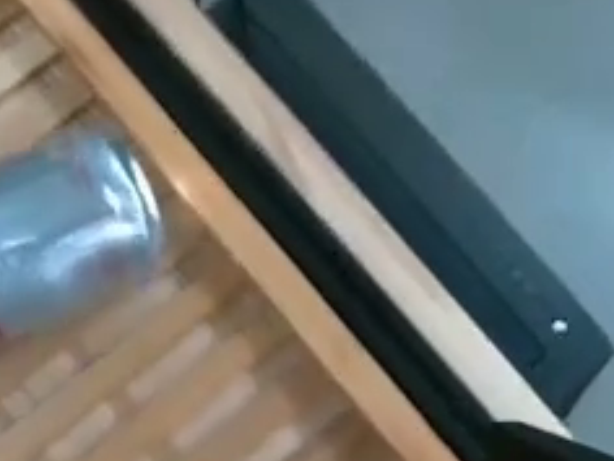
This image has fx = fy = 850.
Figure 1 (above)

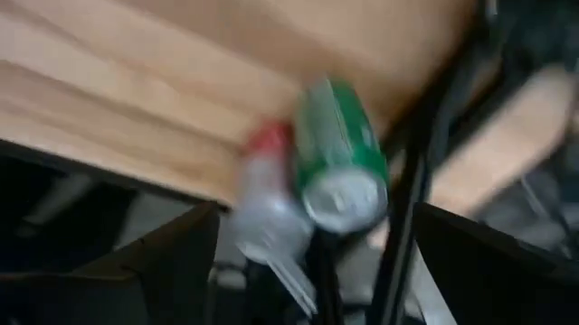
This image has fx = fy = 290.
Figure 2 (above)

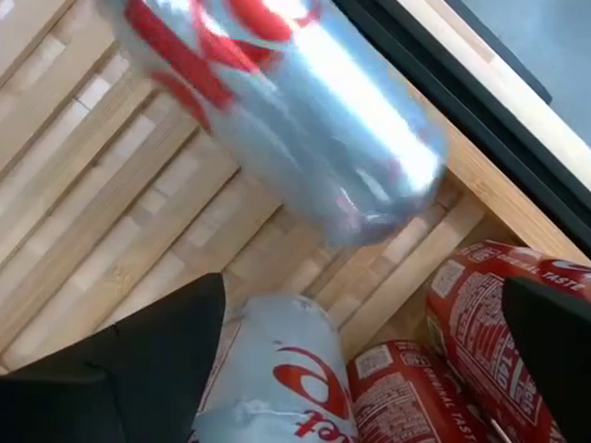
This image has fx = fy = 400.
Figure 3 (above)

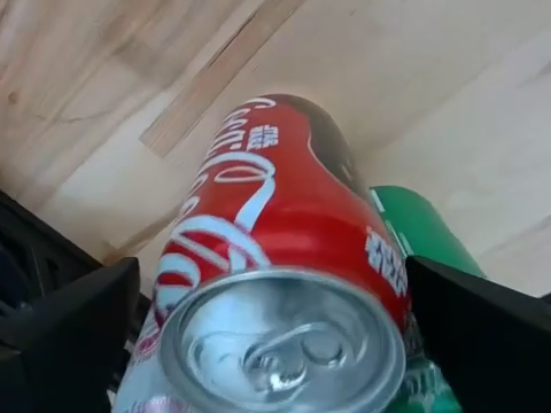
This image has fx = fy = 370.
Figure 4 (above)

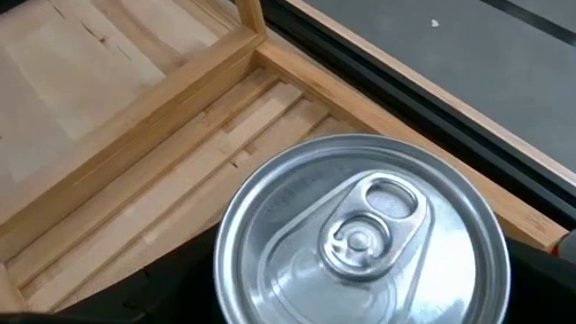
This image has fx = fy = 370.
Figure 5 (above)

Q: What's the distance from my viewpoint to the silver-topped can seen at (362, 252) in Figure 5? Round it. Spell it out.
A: Seven centimetres
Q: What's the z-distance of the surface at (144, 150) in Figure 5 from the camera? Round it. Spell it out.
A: Twenty-seven centimetres
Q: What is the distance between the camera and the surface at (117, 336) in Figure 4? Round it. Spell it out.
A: Nine centimetres
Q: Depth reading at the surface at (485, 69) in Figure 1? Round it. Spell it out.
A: One hundred thirty-five centimetres
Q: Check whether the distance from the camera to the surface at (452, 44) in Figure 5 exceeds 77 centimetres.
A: Yes
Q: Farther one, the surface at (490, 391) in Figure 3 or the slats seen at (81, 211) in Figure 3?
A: The slats seen at (81, 211) in Figure 3
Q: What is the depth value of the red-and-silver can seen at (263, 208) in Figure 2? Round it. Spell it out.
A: Twenty-two centimetres
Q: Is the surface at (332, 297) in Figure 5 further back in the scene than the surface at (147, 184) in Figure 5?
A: No
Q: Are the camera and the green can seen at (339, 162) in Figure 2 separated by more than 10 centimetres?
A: Yes
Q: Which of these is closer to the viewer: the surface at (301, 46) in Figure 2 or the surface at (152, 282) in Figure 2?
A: The surface at (152, 282) in Figure 2
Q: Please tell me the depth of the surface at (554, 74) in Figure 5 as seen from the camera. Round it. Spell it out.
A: One hundred twenty-four centimetres
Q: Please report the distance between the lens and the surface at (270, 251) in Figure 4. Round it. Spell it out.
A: Eight centimetres
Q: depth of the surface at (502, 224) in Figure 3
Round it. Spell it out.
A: Eighteen centimetres
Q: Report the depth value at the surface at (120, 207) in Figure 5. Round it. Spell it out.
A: Twenty-five centimetres
